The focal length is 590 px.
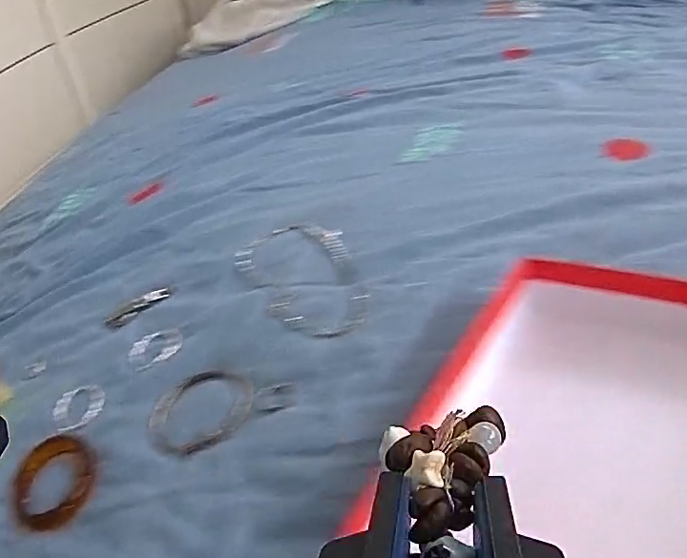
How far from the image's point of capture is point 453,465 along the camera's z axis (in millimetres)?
118

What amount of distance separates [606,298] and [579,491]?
121mm

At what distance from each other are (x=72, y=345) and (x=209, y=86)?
0.771 m

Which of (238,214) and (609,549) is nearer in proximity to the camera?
(609,549)

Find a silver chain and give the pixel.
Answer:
[308, 282]

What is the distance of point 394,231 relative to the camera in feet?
1.561

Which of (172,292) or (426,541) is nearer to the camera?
(426,541)

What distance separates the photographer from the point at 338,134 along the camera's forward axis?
2.252 ft

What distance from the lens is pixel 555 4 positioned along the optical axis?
3.616ft

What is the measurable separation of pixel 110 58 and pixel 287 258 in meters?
1.625

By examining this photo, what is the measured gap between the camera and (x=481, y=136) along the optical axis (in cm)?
59.4

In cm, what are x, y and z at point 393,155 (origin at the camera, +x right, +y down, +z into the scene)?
(4.9, -12.8, 60.1)

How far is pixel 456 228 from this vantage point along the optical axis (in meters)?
0.457

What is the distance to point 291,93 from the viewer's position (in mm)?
901

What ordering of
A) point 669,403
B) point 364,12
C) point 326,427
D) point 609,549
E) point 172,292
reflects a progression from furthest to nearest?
point 364,12 > point 172,292 > point 326,427 > point 669,403 > point 609,549

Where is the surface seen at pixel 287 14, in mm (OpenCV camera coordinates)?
(-165, -689, 1429)

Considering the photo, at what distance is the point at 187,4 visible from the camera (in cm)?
208.0

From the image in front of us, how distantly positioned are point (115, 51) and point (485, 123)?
1.586m
